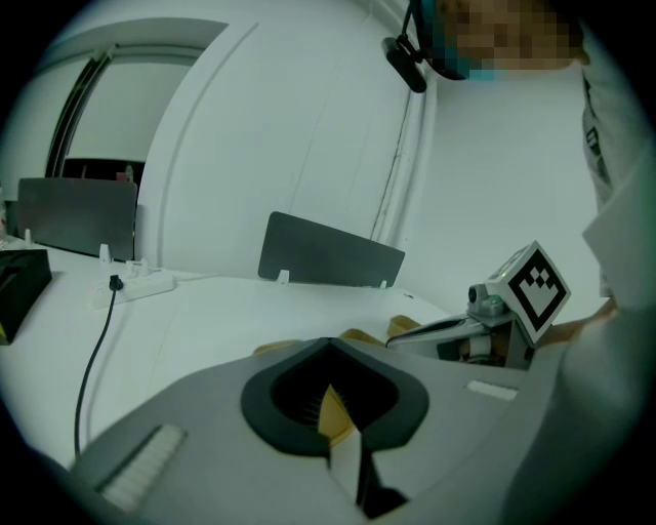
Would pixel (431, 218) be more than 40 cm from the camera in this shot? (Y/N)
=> Y
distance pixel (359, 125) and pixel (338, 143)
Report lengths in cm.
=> Around 18.0 cm
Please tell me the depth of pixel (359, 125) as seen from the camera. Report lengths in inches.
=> Around 24.6 in
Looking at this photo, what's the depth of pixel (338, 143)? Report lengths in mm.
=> Around 608 mm
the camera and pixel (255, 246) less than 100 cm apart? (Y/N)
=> Y
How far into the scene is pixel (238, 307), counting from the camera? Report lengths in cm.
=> Around 35.2 cm
